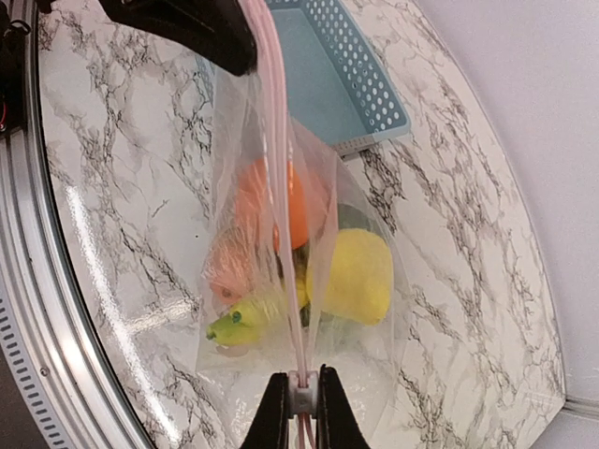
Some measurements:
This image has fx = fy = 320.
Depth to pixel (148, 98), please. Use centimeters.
Maybe 36.1 cm.
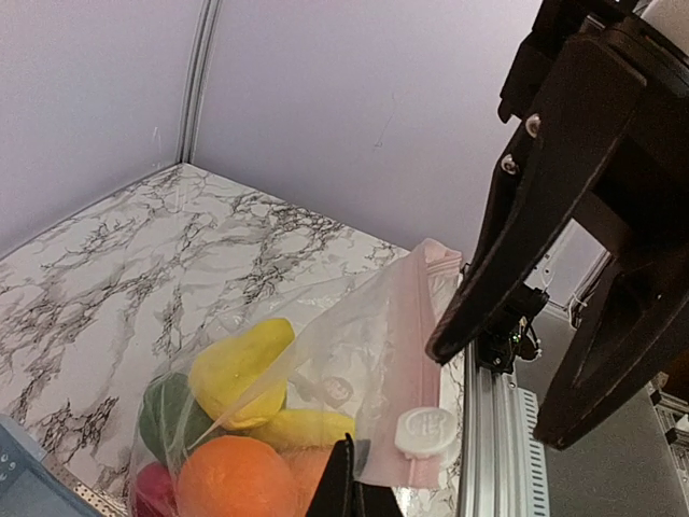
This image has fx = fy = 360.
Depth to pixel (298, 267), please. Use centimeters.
Maybe 59.8 cm.
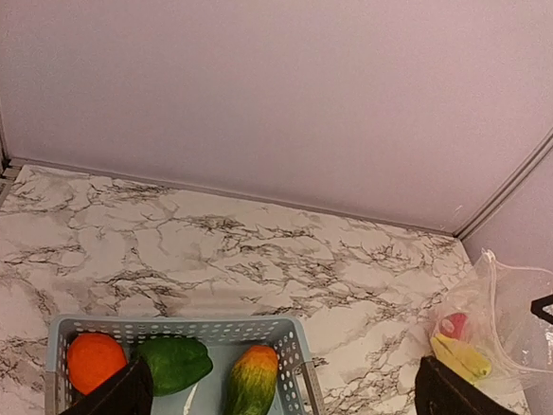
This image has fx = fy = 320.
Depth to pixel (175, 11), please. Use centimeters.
Maybe 37.7 cm.
